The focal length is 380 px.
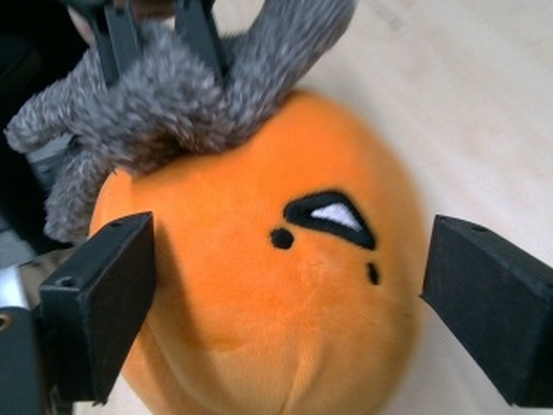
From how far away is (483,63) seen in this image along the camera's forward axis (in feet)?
0.879

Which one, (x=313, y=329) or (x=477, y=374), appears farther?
(x=477, y=374)

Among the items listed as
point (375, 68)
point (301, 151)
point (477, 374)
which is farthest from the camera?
point (375, 68)

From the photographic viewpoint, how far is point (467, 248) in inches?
3.30

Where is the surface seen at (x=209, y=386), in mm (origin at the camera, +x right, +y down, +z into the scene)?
(-19, 52, 107)

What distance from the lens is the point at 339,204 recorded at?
122mm

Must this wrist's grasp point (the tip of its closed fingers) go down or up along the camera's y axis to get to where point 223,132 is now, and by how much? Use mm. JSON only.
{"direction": "up", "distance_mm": 31}

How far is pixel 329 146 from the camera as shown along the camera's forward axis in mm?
131

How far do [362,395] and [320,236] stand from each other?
50 mm

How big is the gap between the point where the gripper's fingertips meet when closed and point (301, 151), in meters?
0.030

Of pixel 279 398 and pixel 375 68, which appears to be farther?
pixel 375 68

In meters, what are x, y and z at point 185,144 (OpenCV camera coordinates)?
(-0.030, -0.021, 0.124)

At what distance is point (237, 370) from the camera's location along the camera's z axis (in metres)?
0.107

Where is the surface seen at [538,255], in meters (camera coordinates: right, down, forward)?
(0.120, 0.022, 0.179)

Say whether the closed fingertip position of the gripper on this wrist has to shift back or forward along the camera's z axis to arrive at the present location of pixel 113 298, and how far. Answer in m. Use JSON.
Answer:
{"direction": "back", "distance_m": 0.045}

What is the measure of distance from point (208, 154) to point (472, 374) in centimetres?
13.5

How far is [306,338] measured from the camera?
109 millimetres

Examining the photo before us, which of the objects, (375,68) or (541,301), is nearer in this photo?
(541,301)

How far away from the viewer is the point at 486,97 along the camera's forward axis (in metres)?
0.246

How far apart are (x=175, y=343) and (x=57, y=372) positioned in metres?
0.044

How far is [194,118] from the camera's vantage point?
117 mm

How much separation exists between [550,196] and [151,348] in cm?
20.3

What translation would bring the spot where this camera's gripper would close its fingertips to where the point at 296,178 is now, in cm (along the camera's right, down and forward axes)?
(0.4, -1.6, 1.1)

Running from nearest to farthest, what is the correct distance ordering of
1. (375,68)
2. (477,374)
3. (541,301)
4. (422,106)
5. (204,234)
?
(541,301)
(204,234)
(477,374)
(422,106)
(375,68)

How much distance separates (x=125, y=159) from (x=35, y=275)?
26.1 centimetres

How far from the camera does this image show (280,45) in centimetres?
12.8

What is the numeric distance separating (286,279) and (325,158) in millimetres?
44
